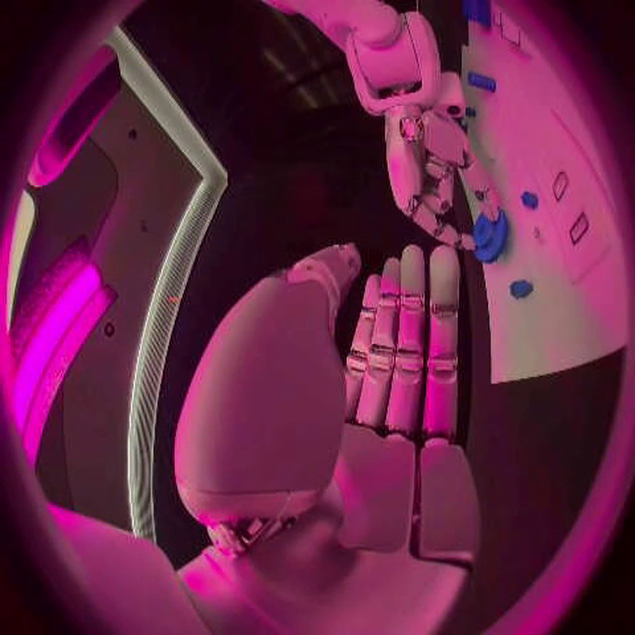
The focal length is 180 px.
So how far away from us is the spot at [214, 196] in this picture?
Roughly 146.7 centimeters.
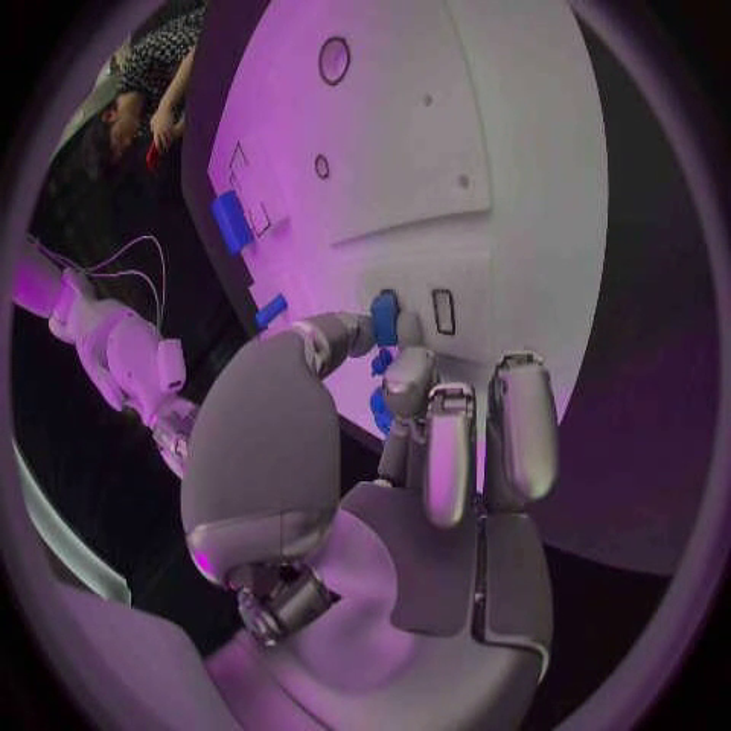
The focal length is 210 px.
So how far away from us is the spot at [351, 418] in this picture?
Roughly 33.8 centimeters.
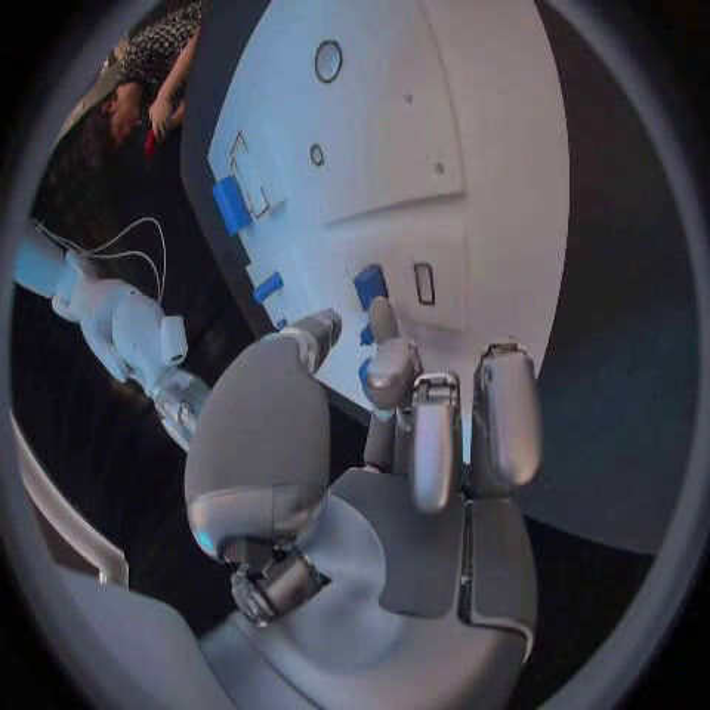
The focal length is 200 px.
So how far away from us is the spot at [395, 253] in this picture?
Roughly 12.1 centimeters.
